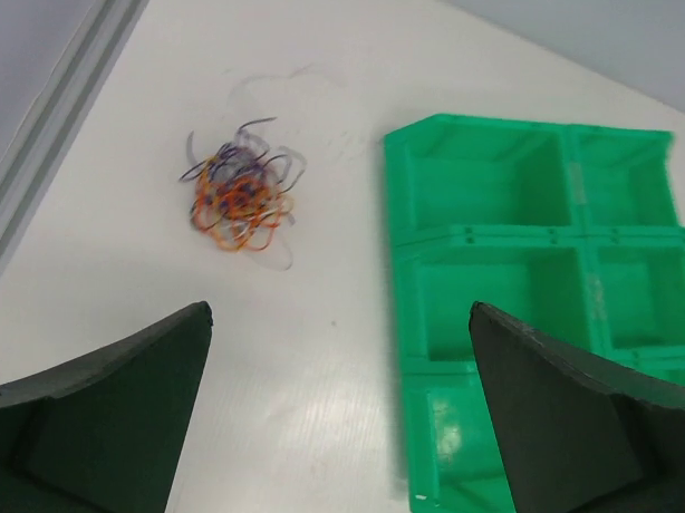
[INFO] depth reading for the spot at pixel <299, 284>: 17.1 inches
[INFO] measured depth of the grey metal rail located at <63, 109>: 17.5 inches
